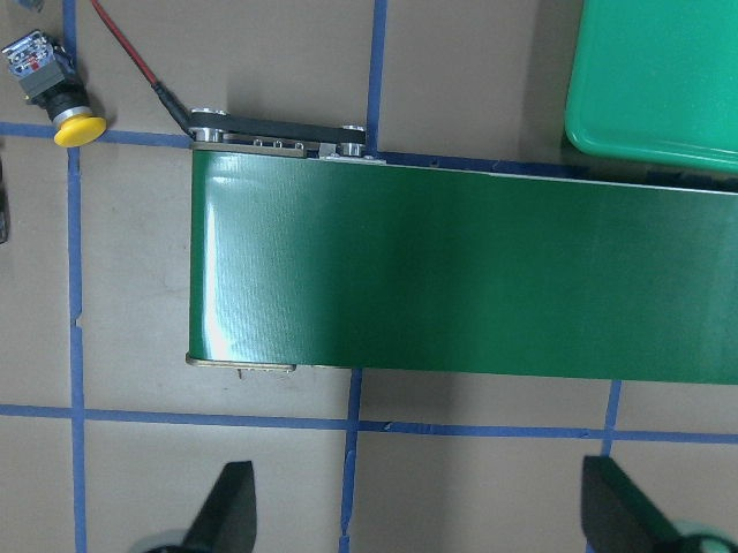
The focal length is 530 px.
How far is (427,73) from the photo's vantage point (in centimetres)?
43.4

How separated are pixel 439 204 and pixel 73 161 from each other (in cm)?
29.7

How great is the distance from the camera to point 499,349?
0.403m

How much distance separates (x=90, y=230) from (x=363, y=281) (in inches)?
9.28

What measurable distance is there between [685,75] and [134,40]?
44.9cm

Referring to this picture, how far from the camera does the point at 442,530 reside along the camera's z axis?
0.509 meters

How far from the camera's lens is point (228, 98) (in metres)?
0.428

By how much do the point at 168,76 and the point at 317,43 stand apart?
121mm

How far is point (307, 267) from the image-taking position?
0.384 meters

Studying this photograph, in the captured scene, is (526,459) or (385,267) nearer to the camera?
(385,267)

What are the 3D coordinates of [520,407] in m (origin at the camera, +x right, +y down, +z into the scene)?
(0.136, 0.118, 0.491)

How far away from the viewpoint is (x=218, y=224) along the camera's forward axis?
14.75 inches

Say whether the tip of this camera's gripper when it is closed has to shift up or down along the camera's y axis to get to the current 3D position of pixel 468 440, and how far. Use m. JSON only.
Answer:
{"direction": "down", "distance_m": 0.092}

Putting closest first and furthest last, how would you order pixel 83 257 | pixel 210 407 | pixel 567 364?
pixel 567 364 < pixel 83 257 < pixel 210 407

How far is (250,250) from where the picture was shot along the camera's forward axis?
14.93 inches

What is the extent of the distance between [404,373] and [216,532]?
0.373 m

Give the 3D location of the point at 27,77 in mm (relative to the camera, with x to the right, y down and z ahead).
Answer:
(-254, -148, 392)

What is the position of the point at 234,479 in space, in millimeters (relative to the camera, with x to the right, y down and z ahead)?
(-34, 50, 133)

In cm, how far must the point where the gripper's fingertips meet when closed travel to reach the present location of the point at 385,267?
23.7

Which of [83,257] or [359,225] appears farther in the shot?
[83,257]

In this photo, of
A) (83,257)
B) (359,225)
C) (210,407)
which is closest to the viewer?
(359,225)

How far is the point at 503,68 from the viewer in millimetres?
436

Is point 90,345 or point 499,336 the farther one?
point 90,345

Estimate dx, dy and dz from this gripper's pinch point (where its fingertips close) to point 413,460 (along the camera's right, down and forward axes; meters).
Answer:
(0.026, 0.110, 0.334)

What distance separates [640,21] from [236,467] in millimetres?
468

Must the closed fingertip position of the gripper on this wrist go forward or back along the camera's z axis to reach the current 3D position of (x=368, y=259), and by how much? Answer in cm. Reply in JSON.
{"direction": "forward", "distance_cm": 22.6}

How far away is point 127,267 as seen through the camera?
0.447m
